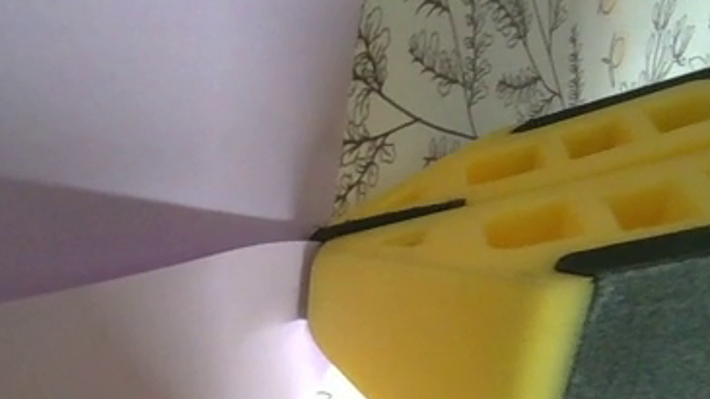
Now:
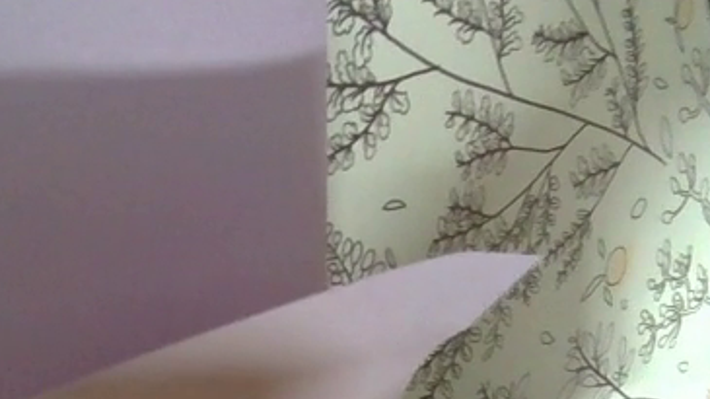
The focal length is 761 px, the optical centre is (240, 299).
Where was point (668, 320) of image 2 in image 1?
hidden
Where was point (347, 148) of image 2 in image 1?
[342, 198]
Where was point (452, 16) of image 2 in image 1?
[434, 73]
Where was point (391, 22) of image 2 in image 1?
[386, 82]
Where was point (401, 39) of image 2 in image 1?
[393, 97]
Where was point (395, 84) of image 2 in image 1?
[385, 137]
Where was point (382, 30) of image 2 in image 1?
[378, 90]
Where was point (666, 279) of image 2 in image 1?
hidden
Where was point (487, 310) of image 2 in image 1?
hidden
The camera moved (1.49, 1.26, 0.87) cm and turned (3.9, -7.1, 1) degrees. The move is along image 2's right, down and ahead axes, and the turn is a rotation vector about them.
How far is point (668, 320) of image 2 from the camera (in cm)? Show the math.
In image 1: hidden, so can't triangulate
Depth by eye ≈ 18.8 cm
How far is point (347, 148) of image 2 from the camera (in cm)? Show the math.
In image 1: (342, 198)
Lens distortion: small
Corrected for the turn = (342, 198) rotated by (-3.9, 7.1, -1) degrees = (438, 246)
Shift in y = 246 − 148 = 98 px
Pixels from centre = 246 − 299 = -53 px
Depth = (focal length × move down − pixels from centre × move ahead) ÷ shift = (761 × 1.26 − (-53) × 0.87) ÷ 98 = (958.86 − (-46.11)) ÷ 98 = 1004.97 ÷ 98 = 10.3 cm
